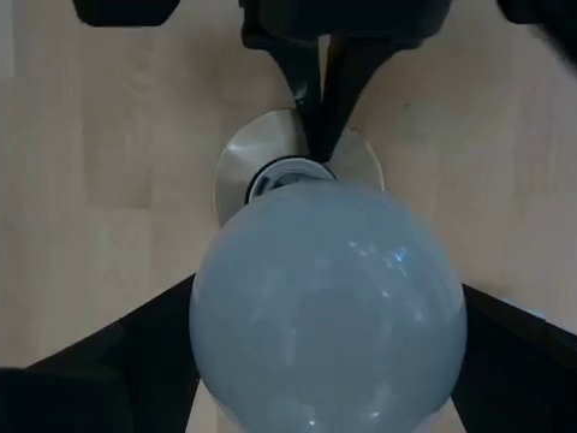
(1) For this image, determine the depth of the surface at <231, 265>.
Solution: 7.8 centimeters
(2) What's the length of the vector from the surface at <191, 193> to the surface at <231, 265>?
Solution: 16.6 centimeters
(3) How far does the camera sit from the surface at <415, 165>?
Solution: 22.8 centimeters
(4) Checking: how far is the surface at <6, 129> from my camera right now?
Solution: 23.5 centimeters
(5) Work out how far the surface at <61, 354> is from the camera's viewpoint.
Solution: 6.2 centimeters
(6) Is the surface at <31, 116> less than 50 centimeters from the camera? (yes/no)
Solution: yes
